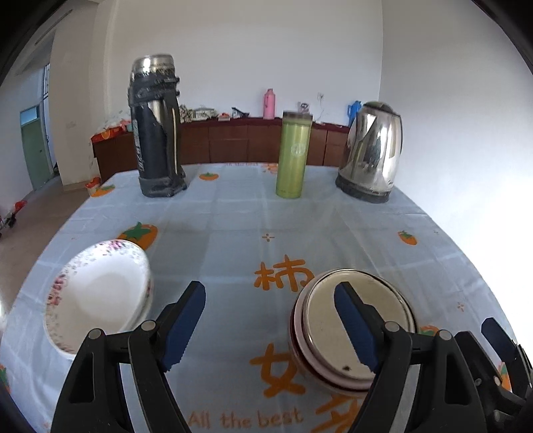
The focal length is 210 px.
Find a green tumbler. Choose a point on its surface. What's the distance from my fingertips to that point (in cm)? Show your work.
Where the fingertips would meet: pixel (268, 282), depth ≈ 13.1 cm
Green tumbler: pixel (296, 124), depth ≈ 35.7 cm
Forward = object depth - fingertip depth = 35.7 - 13.1 = 22.6 cm
Right of the fingertips ≈ 5.5 cm
Down from the fingertips ≈ -23.9 cm
Straight-line distance = √(forward² + right² + down²) = √(22.6² + 5.5² + (-23.9)²) = 33.3 cm
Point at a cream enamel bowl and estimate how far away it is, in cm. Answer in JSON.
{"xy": [100, 289], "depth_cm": 20.4}
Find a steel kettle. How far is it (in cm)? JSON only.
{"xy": [369, 164], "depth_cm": 44.1}
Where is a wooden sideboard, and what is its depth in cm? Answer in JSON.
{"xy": [250, 139], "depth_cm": 195.2}
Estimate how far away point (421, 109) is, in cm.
132.9
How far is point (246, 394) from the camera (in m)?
0.144
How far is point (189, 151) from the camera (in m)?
1.966
